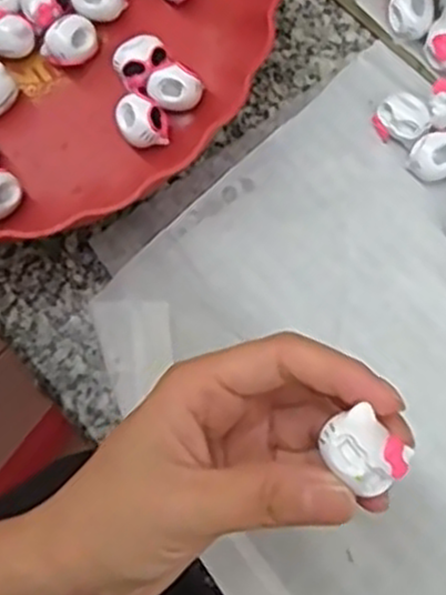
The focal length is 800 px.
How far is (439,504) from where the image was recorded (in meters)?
0.322

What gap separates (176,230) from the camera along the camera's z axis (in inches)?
14.13

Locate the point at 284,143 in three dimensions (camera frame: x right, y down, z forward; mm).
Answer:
(29, -73, 371)

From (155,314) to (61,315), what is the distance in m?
0.044

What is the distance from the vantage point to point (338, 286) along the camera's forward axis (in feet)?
1.147

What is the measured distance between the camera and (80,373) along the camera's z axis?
1.169 feet

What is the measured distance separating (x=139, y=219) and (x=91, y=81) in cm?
8.1

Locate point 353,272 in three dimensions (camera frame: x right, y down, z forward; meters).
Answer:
(0.058, -0.012, 0.351)

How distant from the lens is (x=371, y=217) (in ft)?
1.175

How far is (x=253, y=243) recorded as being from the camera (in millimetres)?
355

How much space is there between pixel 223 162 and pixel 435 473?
166 millimetres

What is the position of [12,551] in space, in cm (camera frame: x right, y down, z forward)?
(-6.8, 8.2, 27.9)

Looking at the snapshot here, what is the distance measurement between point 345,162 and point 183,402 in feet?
0.526

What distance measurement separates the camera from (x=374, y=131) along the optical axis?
0.372 m

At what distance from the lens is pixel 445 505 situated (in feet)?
1.055

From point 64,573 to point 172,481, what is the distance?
48mm

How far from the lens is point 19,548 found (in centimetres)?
27.7
